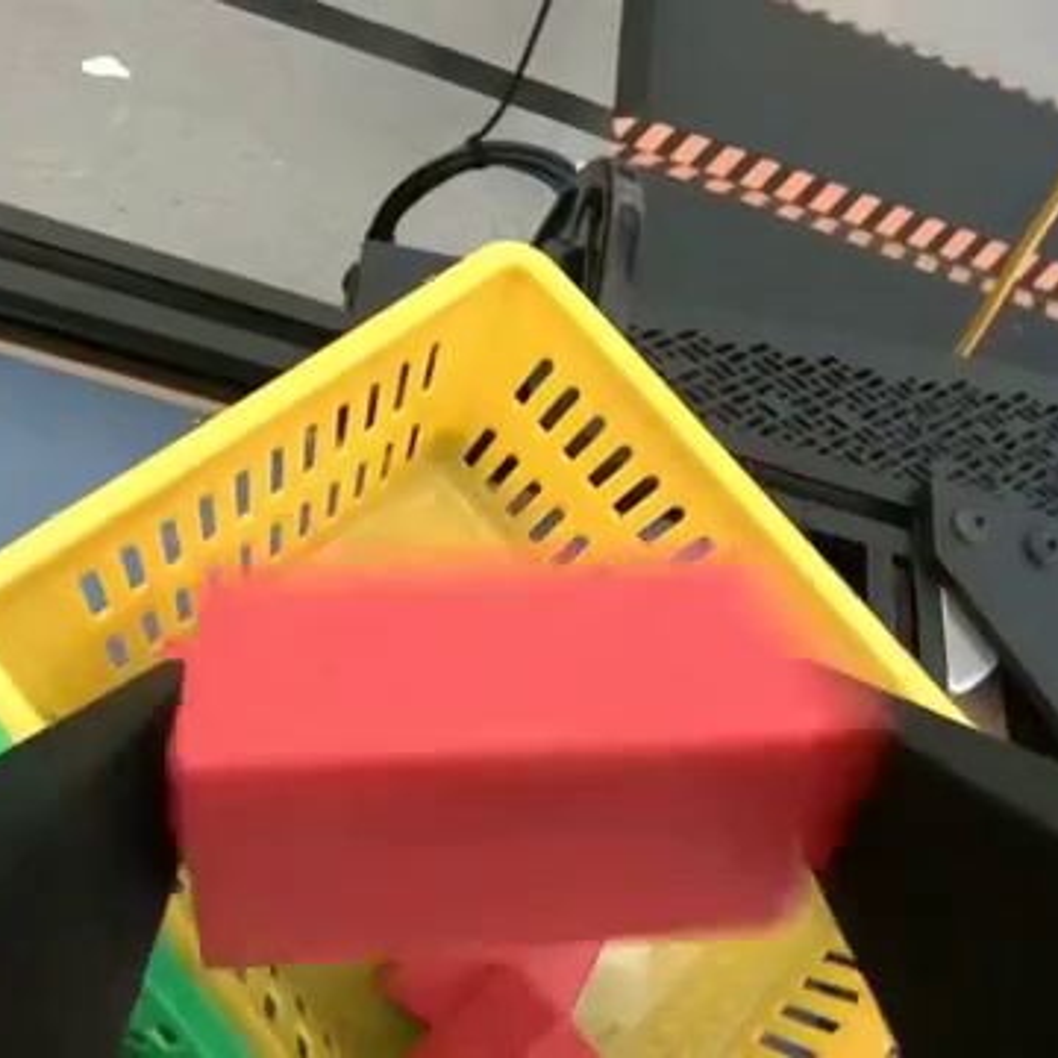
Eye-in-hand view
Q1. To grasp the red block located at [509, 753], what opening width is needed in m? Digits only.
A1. 0.036

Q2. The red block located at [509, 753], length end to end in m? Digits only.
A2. 0.062

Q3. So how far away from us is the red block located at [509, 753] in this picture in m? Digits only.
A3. 0.080

